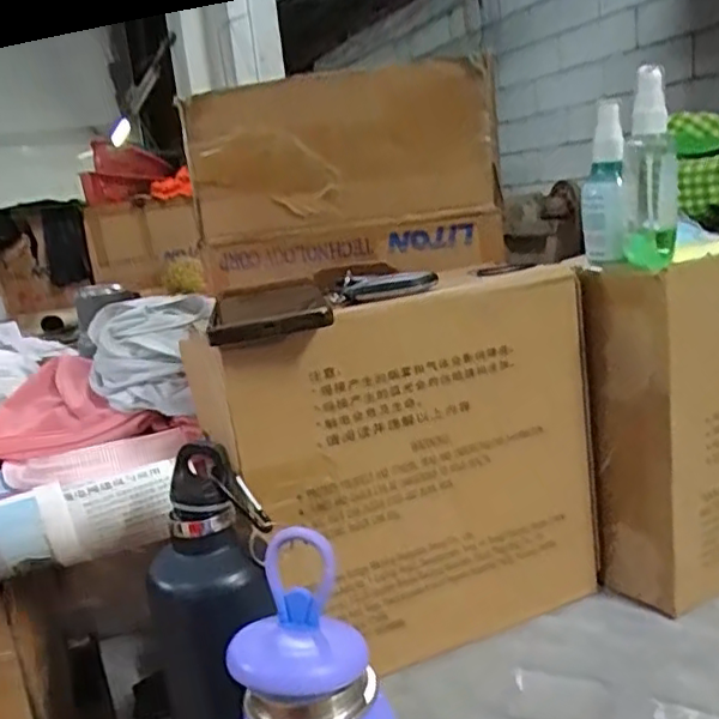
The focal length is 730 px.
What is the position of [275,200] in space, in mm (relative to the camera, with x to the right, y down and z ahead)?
(-89, -167, 765)

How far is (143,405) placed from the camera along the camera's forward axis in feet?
2.040

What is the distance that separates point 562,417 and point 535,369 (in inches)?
1.95

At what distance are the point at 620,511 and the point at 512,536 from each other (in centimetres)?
9.6

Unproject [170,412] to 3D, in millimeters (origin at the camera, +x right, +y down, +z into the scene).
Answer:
(-159, 45, 613)

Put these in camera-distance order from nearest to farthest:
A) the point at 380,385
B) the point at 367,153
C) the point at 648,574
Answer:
the point at 380,385 → the point at 648,574 → the point at 367,153

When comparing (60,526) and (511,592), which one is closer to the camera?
(60,526)

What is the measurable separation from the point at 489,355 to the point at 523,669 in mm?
233

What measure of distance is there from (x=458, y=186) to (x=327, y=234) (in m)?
0.146

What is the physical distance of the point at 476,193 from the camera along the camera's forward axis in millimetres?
767

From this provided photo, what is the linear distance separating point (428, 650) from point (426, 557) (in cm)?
7.4

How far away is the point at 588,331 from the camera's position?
0.579 meters

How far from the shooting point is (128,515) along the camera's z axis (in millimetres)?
451

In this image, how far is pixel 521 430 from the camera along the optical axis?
0.567m

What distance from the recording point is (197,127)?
792mm

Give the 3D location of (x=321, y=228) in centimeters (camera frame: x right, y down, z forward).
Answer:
(-4.0, -13.8, 76.8)

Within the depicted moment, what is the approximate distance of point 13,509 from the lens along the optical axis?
1.412ft

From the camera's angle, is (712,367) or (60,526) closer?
(60,526)

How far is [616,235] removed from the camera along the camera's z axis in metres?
0.563

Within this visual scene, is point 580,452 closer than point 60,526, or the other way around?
point 60,526

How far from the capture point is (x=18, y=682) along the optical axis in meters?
0.472

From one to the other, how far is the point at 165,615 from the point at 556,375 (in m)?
0.331

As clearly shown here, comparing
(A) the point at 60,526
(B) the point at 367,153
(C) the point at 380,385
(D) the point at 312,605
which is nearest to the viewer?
(D) the point at 312,605
